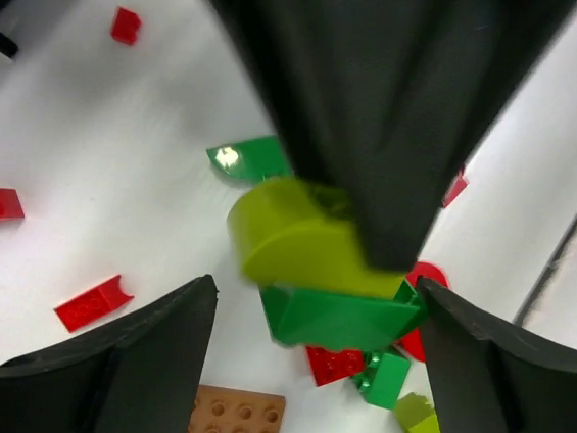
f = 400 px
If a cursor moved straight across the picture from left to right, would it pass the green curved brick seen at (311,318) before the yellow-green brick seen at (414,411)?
yes
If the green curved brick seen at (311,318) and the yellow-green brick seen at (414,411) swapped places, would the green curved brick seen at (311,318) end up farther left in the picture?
no
